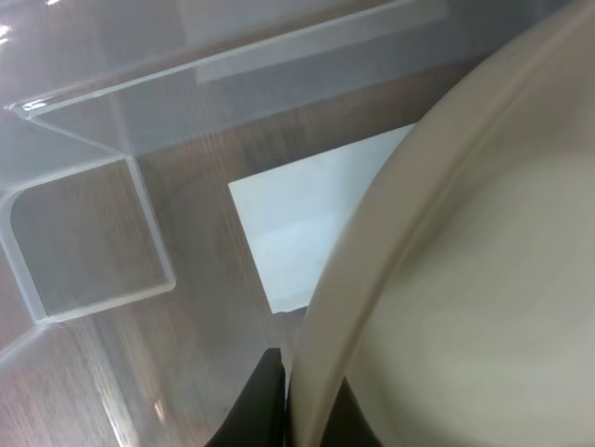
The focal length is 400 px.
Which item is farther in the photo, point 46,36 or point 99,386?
point 99,386

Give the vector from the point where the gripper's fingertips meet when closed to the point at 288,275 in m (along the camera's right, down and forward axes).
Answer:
(-0.003, -0.008, 0.116)

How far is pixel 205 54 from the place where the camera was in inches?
7.72

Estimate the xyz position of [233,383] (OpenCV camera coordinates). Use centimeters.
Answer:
(-3.5, 8.6, 21.7)

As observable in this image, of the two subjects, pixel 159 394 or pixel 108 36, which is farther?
pixel 159 394

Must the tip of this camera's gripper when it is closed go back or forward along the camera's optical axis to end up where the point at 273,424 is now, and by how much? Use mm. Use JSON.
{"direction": "back", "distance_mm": 32}

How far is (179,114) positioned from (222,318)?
0.107 m

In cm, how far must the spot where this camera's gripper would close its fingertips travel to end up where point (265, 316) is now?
12.0

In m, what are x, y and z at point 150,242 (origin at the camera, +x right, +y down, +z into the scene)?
(-0.076, 0.010, 0.206)

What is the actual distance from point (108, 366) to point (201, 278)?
2.77 inches

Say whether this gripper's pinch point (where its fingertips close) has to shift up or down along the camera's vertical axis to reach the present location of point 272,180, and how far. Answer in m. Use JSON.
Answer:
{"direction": "up", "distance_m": 0.056}

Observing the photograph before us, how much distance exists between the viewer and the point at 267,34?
0.196 meters

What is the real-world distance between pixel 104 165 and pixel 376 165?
13.7cm

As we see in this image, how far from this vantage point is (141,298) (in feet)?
0.686

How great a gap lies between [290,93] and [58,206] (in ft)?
0.430

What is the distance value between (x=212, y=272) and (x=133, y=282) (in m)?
0.042

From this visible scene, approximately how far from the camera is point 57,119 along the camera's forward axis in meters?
0.196

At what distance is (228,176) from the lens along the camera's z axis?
8.02 inches

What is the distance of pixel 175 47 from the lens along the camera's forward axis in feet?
0.639

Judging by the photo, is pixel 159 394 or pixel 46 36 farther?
pixel 159 394

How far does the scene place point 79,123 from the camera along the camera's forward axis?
19.7cm

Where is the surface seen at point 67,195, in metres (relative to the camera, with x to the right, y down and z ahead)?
(-0.117, -0.014, 0.201)

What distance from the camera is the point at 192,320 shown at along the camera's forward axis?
0.212 meters

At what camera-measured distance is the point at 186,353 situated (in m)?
0.214

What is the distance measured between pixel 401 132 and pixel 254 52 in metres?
0.083
